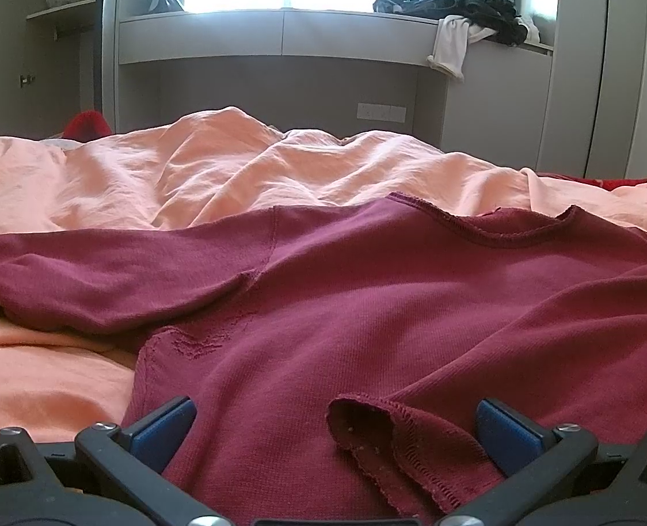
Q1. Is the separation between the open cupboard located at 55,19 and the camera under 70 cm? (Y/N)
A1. N.

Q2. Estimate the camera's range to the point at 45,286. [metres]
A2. 0.195 m.

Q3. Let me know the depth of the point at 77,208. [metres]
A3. 0.397 m.

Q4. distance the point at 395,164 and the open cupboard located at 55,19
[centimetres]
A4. 195.0 cm.

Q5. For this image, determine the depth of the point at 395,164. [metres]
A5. 0.501 m.

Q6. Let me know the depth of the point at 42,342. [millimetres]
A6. 171 mm.

